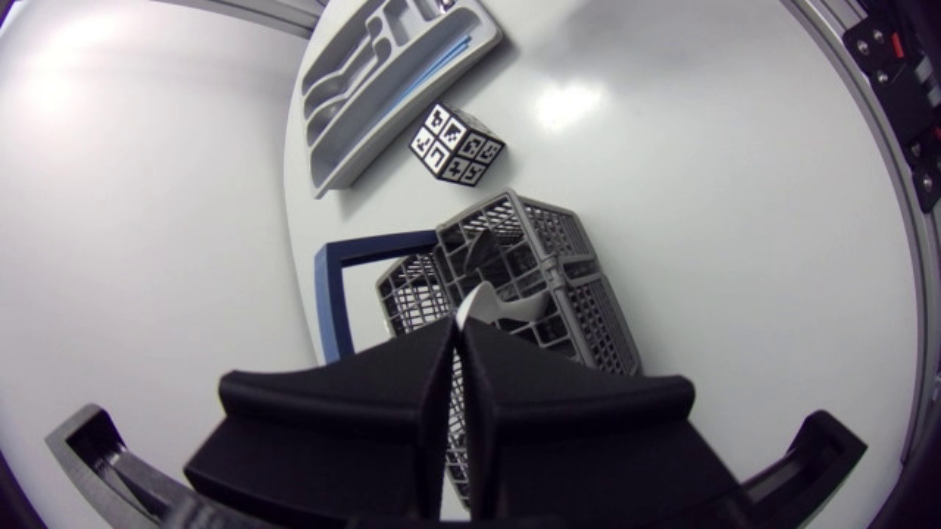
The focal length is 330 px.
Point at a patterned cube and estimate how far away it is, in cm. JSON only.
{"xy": [456, 146], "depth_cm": 29.9}
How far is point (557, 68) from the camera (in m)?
0.294
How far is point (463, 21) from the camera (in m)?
0.354
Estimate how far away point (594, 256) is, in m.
0.267
